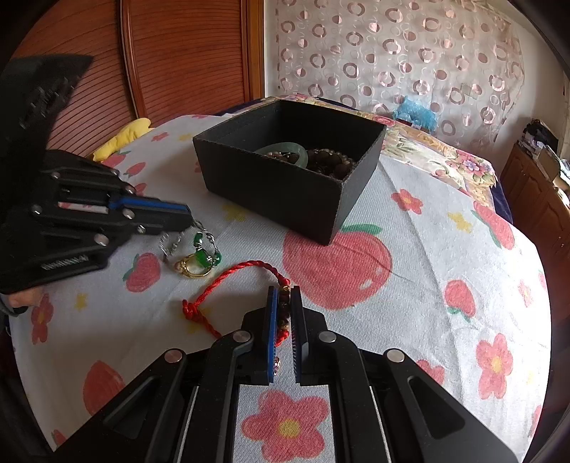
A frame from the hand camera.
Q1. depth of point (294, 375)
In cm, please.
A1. Depth: 10.0 centimetres.

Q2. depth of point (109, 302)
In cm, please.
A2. Depth: 12.1 centimetres.

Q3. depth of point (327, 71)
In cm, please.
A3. Depth: 152.0 centimetres.

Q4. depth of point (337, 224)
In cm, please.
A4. Depth: 14.6 centimetres.

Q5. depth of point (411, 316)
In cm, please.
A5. Depth: 11.8 centimetres.

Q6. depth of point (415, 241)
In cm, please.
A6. Depth: 15.7 centimetres.

